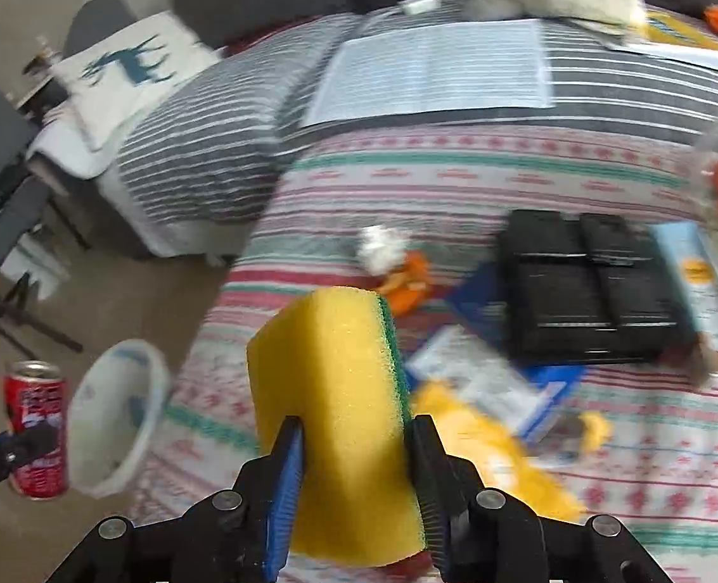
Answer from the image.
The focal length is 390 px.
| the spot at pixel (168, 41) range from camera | 76 centimeters |
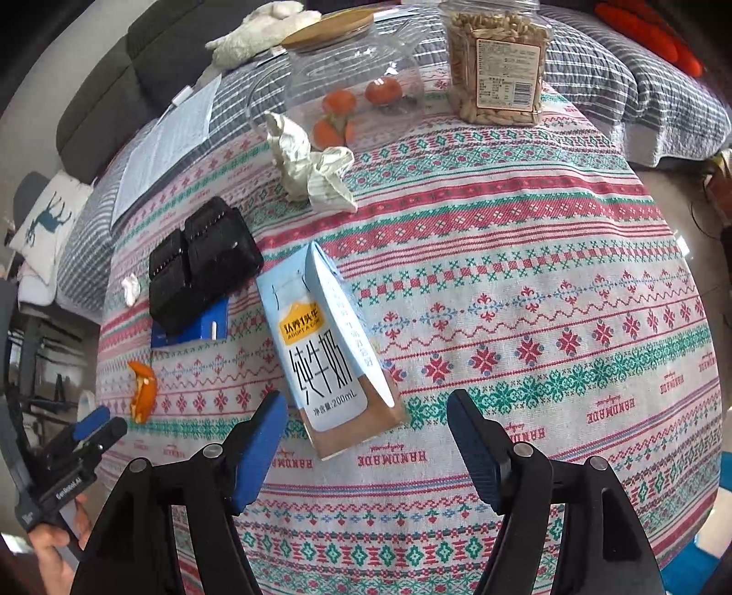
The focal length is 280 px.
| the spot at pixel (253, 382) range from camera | 19 centimeters |
